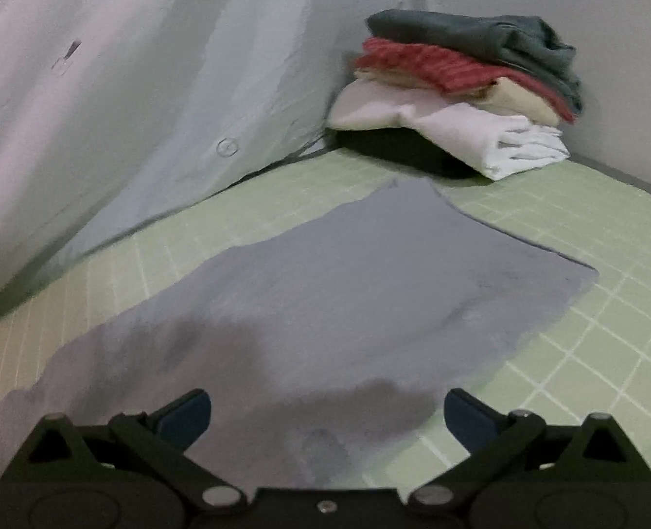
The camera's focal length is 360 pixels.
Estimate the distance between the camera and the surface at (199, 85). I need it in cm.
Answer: 43.3 cm
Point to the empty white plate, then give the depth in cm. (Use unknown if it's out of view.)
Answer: unknown
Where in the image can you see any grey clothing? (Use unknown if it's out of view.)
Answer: (371, 281)
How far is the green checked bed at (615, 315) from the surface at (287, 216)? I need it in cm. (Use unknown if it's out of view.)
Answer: 34.3 cm
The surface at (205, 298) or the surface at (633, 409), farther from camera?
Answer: the surface at (205, 298)
